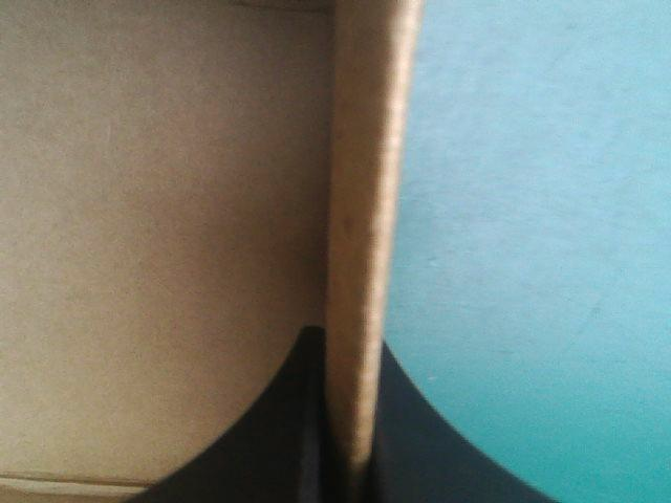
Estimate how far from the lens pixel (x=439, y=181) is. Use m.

Around 0.181 metres.

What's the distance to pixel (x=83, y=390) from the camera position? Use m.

Depth: 0.167 metres.

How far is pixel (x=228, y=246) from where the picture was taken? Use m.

About 0.153 metres from the camera.

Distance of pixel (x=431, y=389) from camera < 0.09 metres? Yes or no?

No.

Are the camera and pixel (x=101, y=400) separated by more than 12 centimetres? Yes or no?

Yes.

